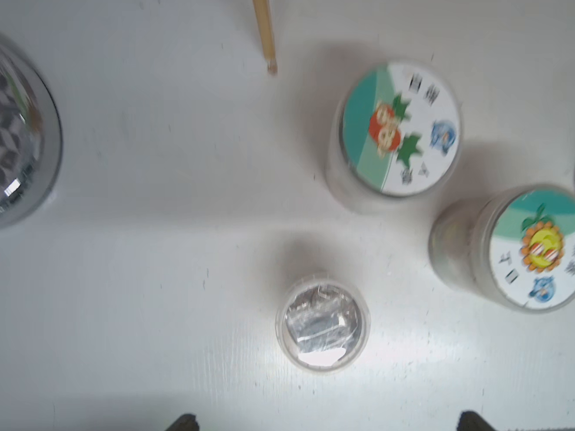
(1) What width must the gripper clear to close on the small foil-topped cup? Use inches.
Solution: 2.5 inches
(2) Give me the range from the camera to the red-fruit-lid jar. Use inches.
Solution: 7.2 inches
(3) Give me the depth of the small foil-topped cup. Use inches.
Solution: 8.4 inches
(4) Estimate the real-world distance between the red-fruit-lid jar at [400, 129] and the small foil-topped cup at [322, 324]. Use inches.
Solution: 5.3 inches
